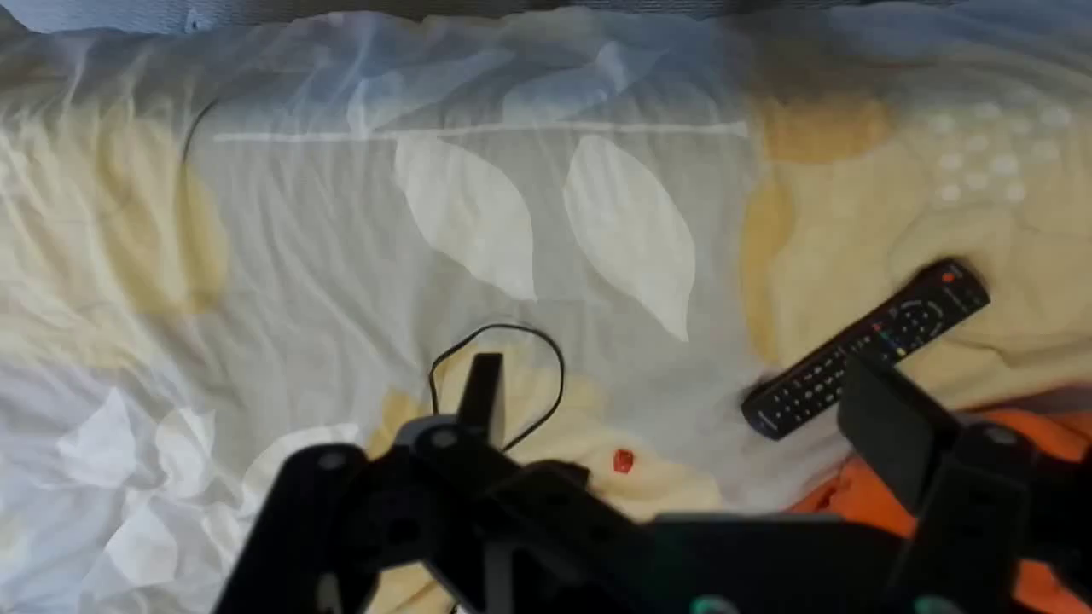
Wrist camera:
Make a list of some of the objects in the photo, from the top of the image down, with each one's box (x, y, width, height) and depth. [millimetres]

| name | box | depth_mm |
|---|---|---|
| black remote control | [741, 258, 249, 182] | 483 |
| orange cloth | [793, 410, 299, 204] | 517 |
| small red object | [613, 449, 22, 25] | 616 |

